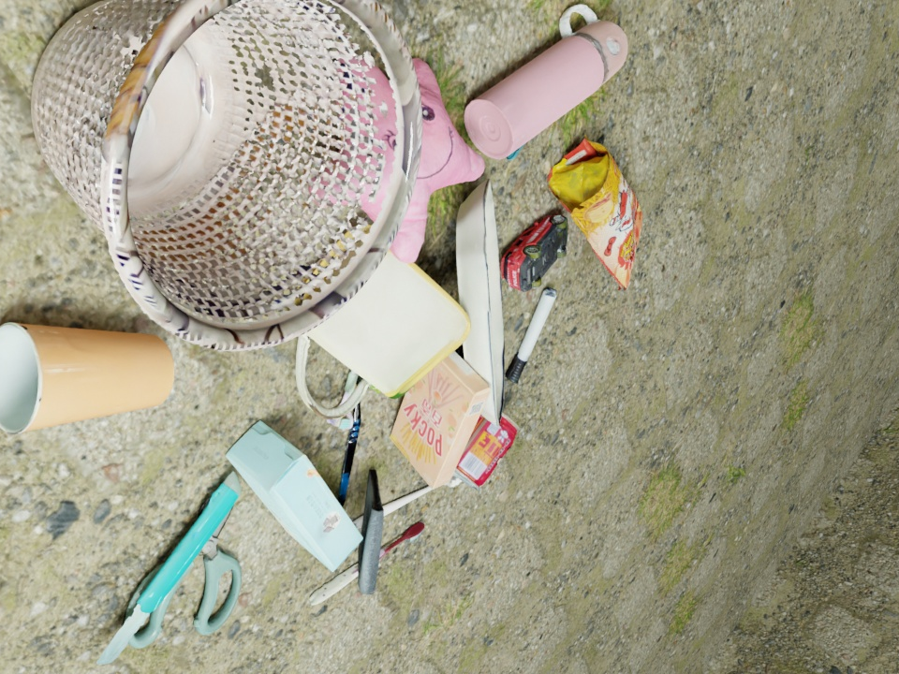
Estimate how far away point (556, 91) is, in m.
0.85
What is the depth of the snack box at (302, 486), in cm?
86.5
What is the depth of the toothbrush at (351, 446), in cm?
93.7
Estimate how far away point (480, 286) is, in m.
0.90
